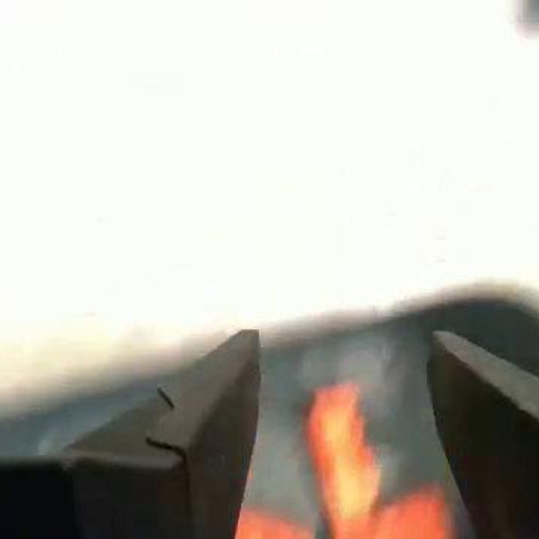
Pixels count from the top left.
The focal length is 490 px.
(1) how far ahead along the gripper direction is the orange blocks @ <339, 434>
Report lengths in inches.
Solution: Looks like 5.1 in.
